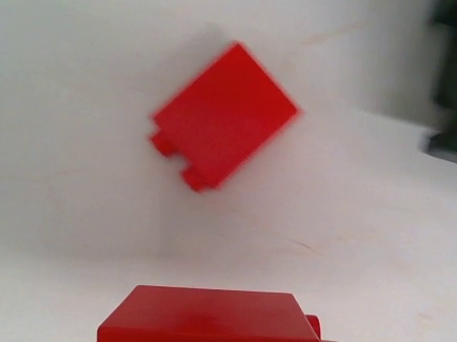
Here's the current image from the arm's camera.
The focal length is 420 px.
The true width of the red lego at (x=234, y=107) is 1.5in.
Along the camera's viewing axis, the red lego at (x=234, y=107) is 5.2in out.
